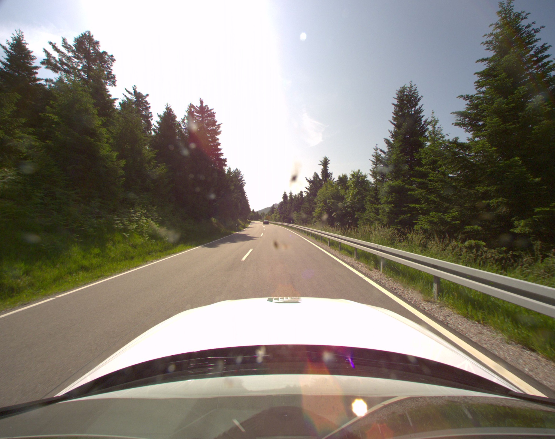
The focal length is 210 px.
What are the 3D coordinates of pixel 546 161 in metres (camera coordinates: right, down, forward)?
(11.20, -2.35, 8.77)

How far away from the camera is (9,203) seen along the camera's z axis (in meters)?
7.66

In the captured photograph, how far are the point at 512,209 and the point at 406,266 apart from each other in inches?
324

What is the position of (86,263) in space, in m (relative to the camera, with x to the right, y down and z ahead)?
(-7.36, 1.69, 7.84)

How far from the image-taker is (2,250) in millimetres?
6153

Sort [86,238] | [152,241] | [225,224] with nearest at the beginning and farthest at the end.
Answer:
1. [86,238]
2. [152,241]
3. [225,224]

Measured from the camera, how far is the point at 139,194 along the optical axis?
17.1m

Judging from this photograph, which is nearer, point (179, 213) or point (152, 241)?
point (152, 241)

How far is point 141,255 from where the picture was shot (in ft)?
30.6

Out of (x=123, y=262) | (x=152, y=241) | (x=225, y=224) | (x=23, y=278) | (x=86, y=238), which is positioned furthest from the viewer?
(x=225, y=224)

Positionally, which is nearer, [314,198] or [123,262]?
[123,262]

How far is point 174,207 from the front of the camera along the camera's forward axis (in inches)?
829

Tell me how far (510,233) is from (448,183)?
3610mm

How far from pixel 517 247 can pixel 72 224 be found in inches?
743

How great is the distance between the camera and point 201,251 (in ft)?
36.1

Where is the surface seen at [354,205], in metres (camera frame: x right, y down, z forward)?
(9.67, -1.73, 27.35)

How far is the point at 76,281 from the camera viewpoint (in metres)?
6.09

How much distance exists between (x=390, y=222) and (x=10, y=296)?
17986mm

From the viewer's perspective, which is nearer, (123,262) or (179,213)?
(123,262)

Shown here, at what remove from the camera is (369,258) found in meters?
6.76

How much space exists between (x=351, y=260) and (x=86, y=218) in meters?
12.0

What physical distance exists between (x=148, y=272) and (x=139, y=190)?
1291 cm

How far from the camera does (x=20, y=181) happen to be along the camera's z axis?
8.67 metres
